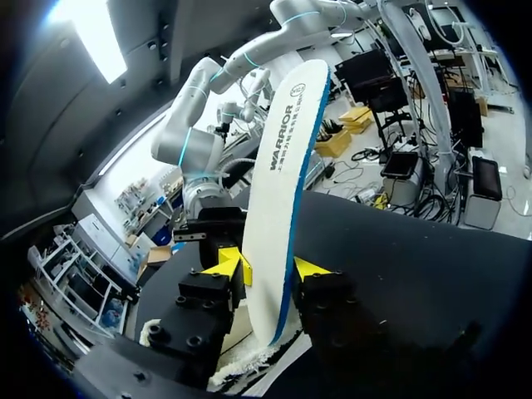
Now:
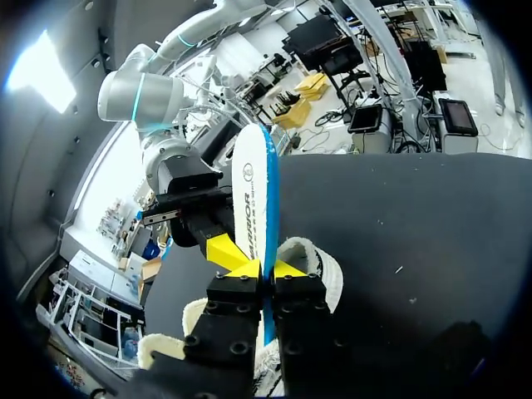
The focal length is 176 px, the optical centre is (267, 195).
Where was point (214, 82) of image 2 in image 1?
[264, 95]
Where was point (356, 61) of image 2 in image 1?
[401, 103]
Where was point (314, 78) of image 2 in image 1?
[360, 111]
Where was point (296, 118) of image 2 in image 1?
[335, 148]
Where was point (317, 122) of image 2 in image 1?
[354, 157]
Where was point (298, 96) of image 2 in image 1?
[340, 127]
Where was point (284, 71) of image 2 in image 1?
[332, 96]
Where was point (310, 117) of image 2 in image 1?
[348, 150]
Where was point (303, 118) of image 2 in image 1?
[342, 149]
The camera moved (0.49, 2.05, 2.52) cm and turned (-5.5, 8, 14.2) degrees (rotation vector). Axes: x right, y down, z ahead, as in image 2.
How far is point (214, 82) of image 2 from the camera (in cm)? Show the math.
Match in image 1: (264, 95)
Lens distortion: too large to triangulate
Depth by eye ~ 137.1 cm
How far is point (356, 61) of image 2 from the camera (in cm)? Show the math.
Match in image 1: (401, 103)
Lens distortion: too large to triangulate
Depth by eye ~ 129.0 cm
